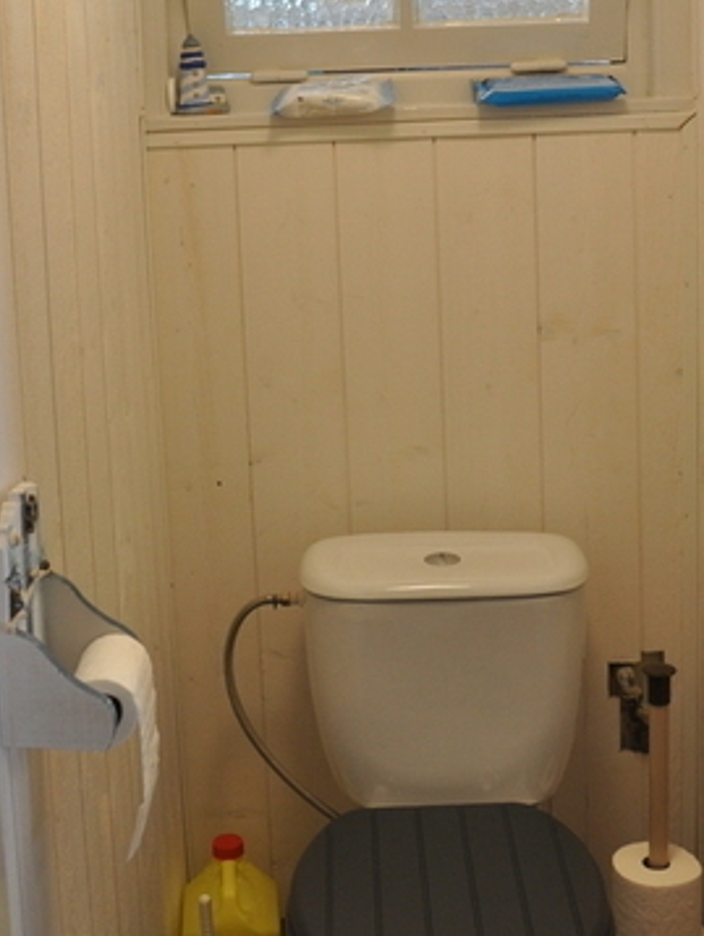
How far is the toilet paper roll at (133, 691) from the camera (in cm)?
145.6
